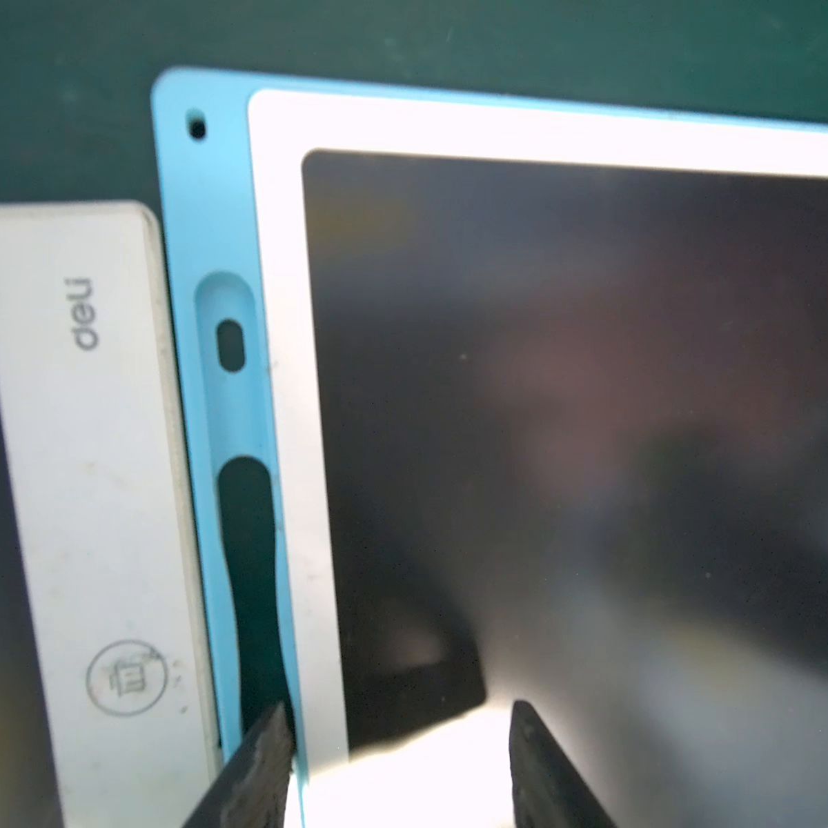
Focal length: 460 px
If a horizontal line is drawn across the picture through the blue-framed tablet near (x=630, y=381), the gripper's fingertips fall below it.
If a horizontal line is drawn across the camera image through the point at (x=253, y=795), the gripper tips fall above it.
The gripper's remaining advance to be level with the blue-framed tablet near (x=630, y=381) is 0.039 m.
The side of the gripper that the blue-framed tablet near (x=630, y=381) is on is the right.
